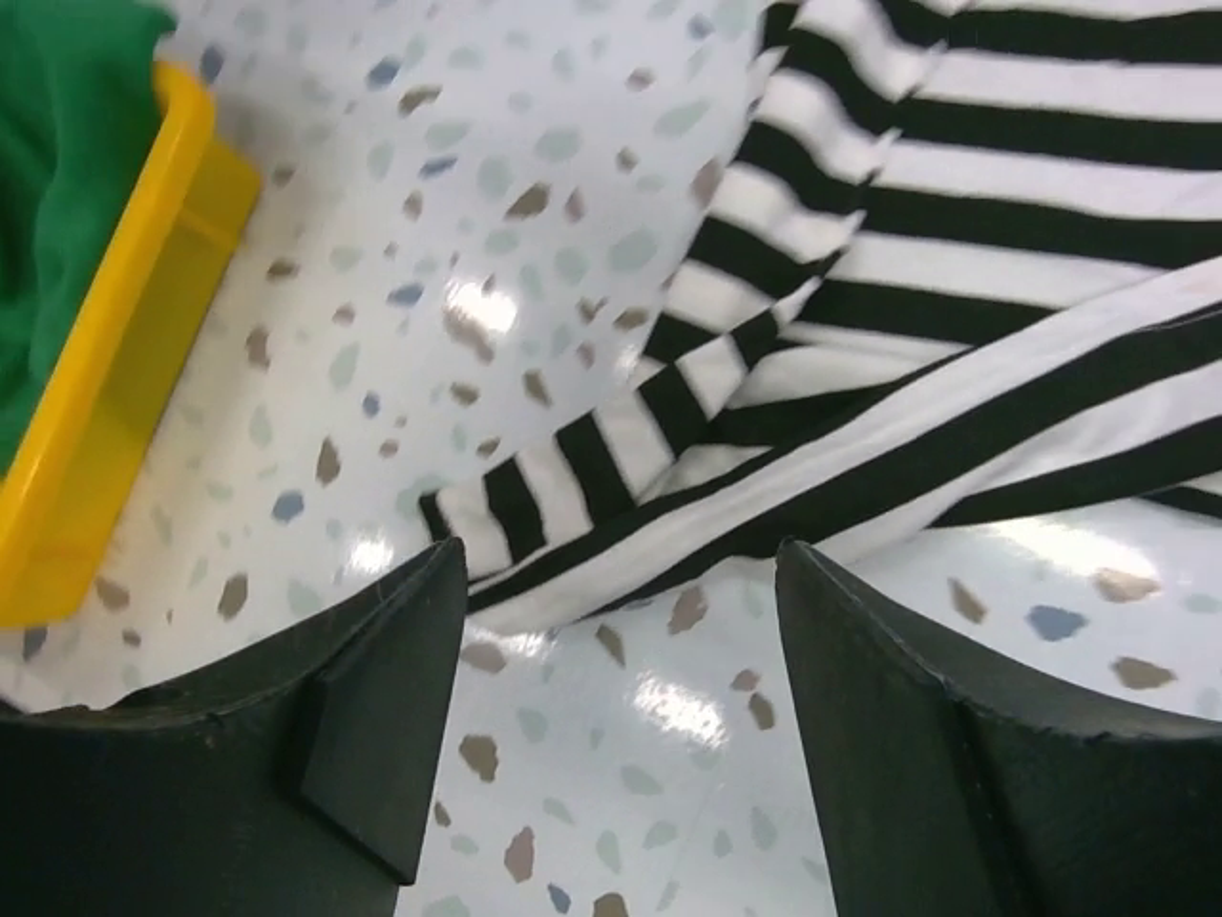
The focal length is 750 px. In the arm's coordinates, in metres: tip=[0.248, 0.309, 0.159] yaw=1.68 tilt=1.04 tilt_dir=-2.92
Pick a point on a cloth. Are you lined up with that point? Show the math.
Cloth: pixel (79, 104)
Where the gripper would land, going straight down: (685, 572)
Gap right in the image ≈ -0.211 m
Gap up in the image ≈ 0.166 m
Image right, in the arm's axes = (cos(yaw), sin(yaw)) = (cos(1.68), sin(1.68)) = (-0.109, 0.994)
Image up, in the arm's axes = (-sin(yaw), cos(yaw)) = (-0.994, -0.109)
Move = gap right · image right + gap up · image up = -0.211 · (-0.109, 0.994) + 0.166 · (-0.994, -0.109) = (-0.142, -0.228) m
Goal = tip + move = (0.248, 0.309) + (-0.142, -0.228) = (0.106, 0.081) m
Length of the move = √((-0.142)² + (-0.228)²) = 0.269 m
Lined up (within 0.02 m)? 0.269 ≥ 0.02, so no
